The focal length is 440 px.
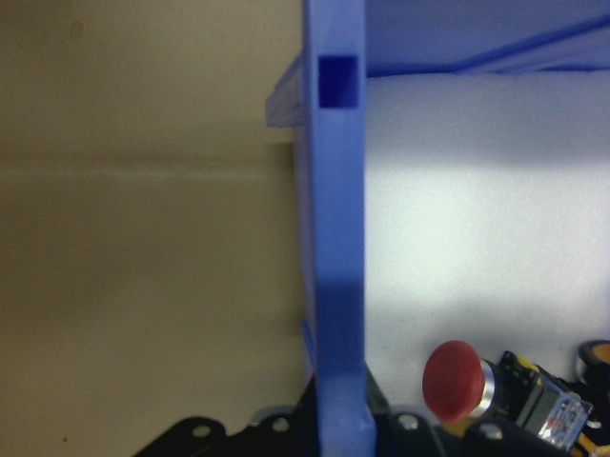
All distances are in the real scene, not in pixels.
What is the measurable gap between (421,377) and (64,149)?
24.7cm

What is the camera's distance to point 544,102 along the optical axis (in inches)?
8.73

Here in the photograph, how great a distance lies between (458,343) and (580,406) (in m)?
0.060

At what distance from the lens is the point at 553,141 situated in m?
0.226

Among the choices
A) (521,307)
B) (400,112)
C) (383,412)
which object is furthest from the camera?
(521,307)

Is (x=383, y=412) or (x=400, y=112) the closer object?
(x=383, y=412)

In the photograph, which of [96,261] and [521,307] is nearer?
[521,307]

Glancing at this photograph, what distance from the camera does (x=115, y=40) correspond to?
0.828ft

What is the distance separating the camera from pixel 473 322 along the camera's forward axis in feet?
0.797

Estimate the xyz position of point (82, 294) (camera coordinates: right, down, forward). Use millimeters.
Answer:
(-145, 43, 282)

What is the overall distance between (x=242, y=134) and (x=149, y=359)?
0.161 meters

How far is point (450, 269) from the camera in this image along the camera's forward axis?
236 millimetres

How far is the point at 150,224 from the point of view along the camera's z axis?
0.902 ft

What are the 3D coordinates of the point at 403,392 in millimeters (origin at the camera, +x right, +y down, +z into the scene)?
(53, 93, 248)

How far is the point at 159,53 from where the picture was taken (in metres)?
0.254

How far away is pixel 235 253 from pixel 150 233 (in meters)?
0.055

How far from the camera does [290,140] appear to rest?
272 mm

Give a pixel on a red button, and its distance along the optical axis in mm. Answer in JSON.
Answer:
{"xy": [456, 379], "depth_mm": 222}
